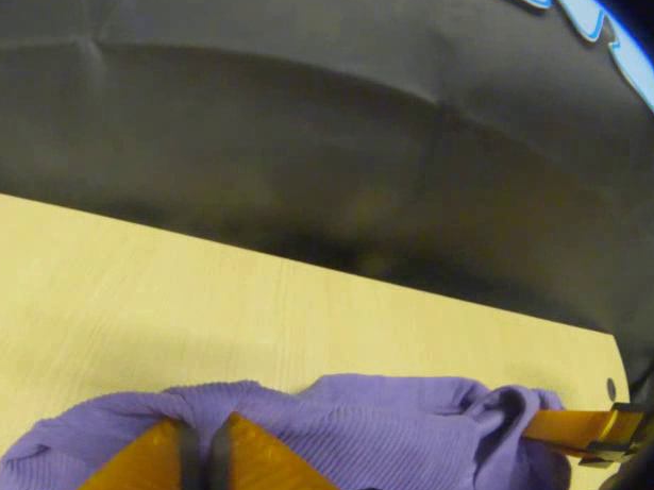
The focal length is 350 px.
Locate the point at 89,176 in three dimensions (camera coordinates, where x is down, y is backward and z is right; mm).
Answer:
(-84, -276, -234)

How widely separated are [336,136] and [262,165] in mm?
72

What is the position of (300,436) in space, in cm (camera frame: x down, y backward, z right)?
(10.3, -14.0, -0.5)

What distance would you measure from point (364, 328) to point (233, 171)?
0.20 metres

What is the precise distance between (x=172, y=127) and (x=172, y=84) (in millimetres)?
44

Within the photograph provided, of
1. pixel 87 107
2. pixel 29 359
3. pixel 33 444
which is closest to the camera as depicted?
pixel 33 444

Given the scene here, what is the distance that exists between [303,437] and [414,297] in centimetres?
24.2

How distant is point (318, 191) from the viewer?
12.12 inches

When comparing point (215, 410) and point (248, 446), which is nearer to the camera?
point (248, 446)

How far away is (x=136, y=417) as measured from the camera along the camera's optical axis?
4.42 inches

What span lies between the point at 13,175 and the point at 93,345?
0.935 feet

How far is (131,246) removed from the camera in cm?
26.5

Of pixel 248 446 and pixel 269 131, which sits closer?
pixel 248 446

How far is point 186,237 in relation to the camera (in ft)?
0.99

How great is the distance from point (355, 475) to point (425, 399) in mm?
108

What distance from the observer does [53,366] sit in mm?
147

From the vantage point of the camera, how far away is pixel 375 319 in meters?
0.30

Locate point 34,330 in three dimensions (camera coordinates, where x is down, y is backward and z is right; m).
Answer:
(0.067, -0.158, -0.190)

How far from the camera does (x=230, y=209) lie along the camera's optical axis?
0.31 meters

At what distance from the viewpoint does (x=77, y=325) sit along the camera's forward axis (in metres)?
0.18

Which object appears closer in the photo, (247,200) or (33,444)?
(33,444)

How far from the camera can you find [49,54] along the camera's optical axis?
19.1 cm

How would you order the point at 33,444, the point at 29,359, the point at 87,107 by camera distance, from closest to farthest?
1. the point at 33,444
2. the point at 29,359
3. the point at 87,107
